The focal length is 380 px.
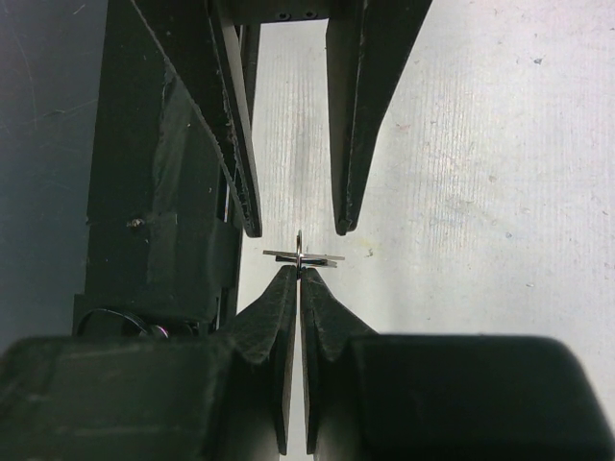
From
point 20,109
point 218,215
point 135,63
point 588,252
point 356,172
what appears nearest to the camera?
point 356,172

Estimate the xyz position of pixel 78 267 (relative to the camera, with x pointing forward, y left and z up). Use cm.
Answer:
(35.5, 21.5, -3.6)

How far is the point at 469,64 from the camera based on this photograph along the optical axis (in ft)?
0.950

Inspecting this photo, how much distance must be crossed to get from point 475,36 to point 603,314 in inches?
8.80

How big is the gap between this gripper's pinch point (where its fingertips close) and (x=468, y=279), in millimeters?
181

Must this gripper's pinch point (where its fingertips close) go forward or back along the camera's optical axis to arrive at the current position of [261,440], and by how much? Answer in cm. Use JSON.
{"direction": "back", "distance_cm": 8.6}

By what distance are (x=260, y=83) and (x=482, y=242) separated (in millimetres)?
224

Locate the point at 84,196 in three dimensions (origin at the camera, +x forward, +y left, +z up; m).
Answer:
(0.358, 0.211, 0.031)

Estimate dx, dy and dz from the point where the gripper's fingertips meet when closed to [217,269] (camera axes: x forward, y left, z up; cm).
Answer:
(17.9, 7.3, -1.6)

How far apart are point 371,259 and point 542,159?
145 millimetres

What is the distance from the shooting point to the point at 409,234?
29.1 cm

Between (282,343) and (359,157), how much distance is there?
59 millimetres

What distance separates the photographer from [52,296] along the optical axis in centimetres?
36.0

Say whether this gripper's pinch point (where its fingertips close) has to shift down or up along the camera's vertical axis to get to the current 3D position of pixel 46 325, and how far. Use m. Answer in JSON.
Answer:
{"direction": "down", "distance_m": 0.074}

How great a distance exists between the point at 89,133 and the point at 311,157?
0.220 m

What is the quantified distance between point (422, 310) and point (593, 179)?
0.153m

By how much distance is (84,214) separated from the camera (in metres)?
0.356

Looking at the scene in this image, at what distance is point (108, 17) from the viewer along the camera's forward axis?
36.4 cm

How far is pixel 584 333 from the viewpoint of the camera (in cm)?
26.1

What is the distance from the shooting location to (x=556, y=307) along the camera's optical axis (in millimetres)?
266

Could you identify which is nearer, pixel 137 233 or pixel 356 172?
pixel 356 172

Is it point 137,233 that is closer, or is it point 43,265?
point 137,233

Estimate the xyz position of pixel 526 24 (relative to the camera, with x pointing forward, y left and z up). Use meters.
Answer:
(0.283, -0.167, 0.155)

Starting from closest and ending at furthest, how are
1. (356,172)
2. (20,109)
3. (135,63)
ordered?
1. (356,172)
2. (135,63)
3. (20,109)

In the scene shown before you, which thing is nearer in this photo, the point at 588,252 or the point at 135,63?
the point at 588,252

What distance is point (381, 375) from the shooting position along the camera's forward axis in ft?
0.105

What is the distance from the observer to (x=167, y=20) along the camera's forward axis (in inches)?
3.33
